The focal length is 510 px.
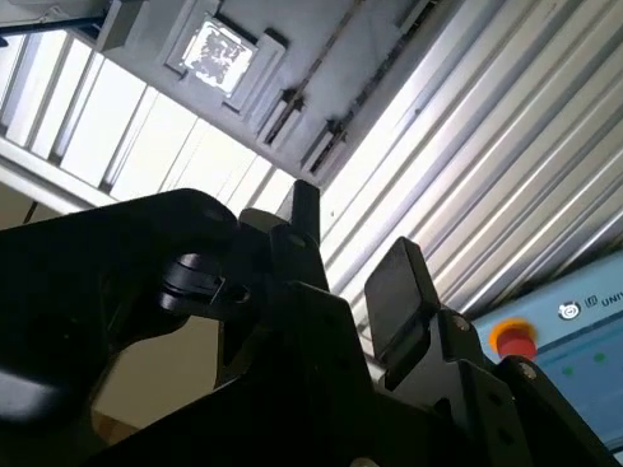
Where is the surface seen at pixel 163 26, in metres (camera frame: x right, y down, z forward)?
(-0.093, -0.131, 0.325)

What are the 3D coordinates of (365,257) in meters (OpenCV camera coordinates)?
(0.044, 0.020, 0.409)

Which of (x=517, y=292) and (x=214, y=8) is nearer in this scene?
(x=214, y=8)

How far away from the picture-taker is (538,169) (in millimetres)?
367

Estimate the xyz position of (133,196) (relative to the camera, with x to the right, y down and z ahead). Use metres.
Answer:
(-0.136, -0.028, 0.392)

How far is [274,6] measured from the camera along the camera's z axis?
31.7 centimetres

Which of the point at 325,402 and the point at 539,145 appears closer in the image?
the point at 325,402

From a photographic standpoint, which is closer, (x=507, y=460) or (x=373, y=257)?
(x=507, y=460)

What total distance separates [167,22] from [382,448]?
32.0 cm

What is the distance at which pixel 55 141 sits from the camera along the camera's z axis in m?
0.38

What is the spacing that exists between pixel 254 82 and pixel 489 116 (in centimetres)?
16.4

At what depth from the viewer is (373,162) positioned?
371mm

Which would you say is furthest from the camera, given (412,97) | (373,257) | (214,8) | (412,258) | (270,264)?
(373,257)

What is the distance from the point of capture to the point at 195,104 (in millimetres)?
347

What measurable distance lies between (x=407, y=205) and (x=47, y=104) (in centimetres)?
26.8

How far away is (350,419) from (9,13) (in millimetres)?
232

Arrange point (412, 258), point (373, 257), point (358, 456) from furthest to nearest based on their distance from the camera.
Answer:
1. point (373, 257)
2. point (412, 258)
3. point (358, 456)

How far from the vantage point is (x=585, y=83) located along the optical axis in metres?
0.34

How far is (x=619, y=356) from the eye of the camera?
40.5 centimetres

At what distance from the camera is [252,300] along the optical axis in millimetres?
106

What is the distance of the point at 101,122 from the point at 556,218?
1.139 feet

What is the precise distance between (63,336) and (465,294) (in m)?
0.39

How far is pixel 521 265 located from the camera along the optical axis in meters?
0.40
